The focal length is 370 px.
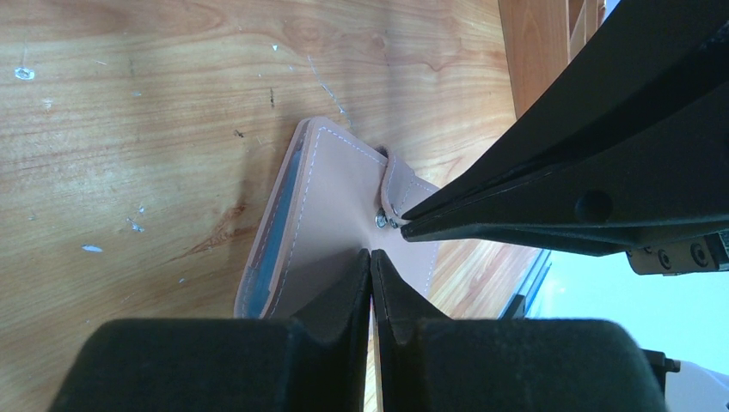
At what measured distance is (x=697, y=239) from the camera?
3.80 inches

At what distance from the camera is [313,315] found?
8.1 centimetres

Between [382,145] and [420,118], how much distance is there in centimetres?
4.7

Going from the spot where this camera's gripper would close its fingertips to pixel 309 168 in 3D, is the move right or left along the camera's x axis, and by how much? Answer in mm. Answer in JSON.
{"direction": "left", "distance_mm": 19}

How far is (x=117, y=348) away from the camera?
0.03 meters

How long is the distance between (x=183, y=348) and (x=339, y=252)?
0.10m

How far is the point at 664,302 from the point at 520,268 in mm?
295

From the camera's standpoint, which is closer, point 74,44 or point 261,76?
point 74,44

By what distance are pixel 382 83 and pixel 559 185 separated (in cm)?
10.9

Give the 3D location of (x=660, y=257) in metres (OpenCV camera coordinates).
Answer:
(0.092, 0.015, 0.117)

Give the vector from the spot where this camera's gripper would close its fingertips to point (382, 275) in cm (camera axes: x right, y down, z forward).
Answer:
(0.4, 0.1, -3.8)

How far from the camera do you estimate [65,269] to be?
0.09 metres

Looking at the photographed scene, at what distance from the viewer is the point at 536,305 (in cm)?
54.2

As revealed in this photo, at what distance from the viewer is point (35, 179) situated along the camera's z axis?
8.0 centimetres

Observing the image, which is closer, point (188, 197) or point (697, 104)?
point (697, 104)

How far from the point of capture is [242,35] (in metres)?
0.12

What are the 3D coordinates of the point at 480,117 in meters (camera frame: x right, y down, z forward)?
(0.085, -0.072, 0.289)

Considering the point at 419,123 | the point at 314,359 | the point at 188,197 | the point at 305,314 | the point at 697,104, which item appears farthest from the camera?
the point at 419,123

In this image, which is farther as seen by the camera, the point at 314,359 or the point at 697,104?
the point at 697,104

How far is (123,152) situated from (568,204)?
0.372 feet

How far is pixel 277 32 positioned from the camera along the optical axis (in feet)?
0.41

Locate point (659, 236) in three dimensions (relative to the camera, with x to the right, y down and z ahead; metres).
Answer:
(0.081, 0.008, 0.103)

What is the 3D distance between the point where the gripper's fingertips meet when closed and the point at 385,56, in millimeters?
98

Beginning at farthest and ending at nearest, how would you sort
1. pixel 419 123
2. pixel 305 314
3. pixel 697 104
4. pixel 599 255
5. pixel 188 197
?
pixel 419 123, pixel 599 255, pixel 188 197, pixel 305 314, pixel 697 104

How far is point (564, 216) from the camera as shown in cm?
9.5

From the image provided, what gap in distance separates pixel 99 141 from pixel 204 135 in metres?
0.03

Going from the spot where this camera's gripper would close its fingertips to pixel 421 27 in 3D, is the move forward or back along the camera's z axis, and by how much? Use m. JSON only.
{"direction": "forward", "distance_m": 0.054}
